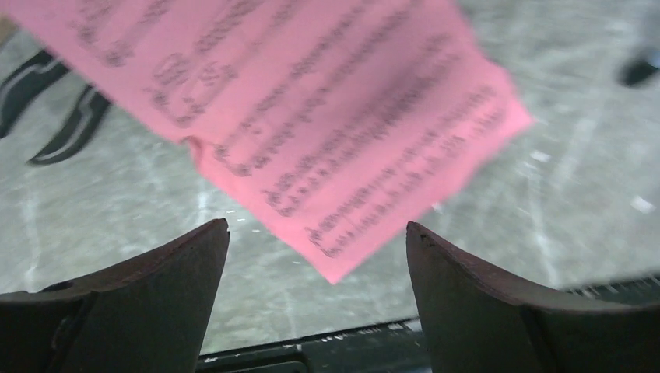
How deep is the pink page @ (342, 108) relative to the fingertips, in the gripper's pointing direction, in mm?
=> approx. 118 mm
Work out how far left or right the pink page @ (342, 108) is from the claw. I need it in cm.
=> 1.5 cm to the right
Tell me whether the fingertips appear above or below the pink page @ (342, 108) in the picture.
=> below
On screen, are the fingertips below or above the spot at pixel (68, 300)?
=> above
